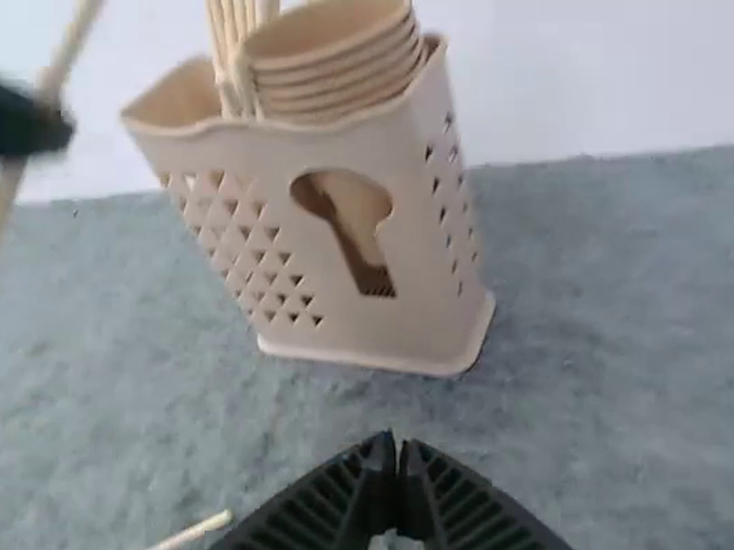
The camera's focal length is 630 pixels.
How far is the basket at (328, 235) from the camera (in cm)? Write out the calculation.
Physical span ≈ 14.0 cm
Edge pixels: (198, 240), (468, 189)
Span in pixels = √((468 − 198)² + (240 − 189)²) = 275 px
Depth = focal length × physical span ÷ span in pixels = 630 × 14.0 ÷ 275 = 32.1 cm
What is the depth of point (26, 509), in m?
0.34
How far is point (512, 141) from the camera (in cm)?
46.8
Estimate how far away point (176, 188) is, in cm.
29.6
